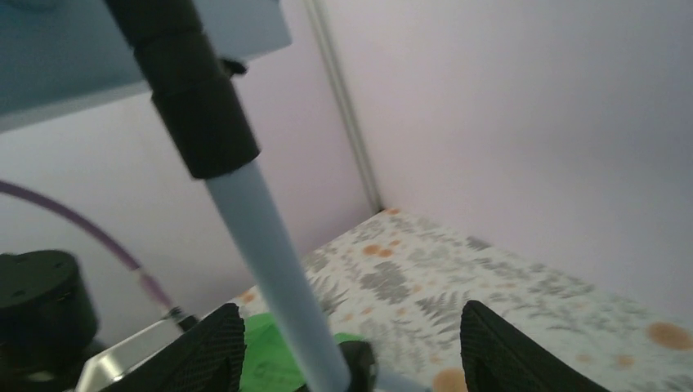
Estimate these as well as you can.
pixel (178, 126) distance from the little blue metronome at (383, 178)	not found
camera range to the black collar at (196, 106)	9.7 cm
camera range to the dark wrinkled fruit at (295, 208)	no dark wrinkled fruit visible
